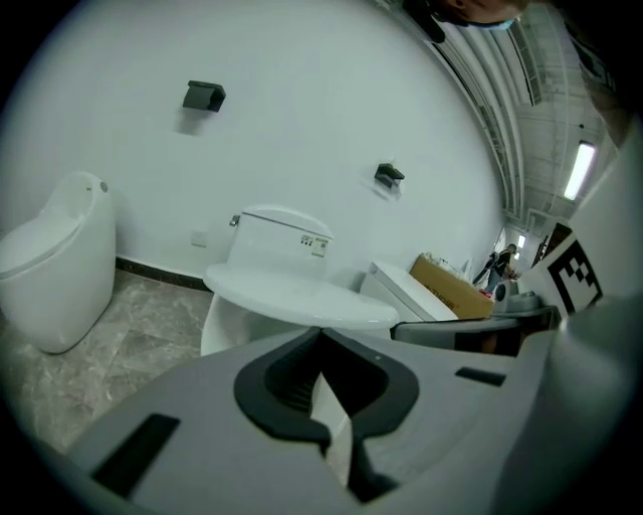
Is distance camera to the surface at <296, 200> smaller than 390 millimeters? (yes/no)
no
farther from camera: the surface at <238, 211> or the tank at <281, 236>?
the surface at <238, 211>
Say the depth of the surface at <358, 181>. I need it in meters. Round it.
0.89 meters
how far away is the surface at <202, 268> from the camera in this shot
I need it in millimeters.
784 millimeters
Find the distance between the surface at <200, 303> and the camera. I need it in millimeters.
735 millimeters
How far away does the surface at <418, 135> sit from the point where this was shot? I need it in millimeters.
868 millimeters
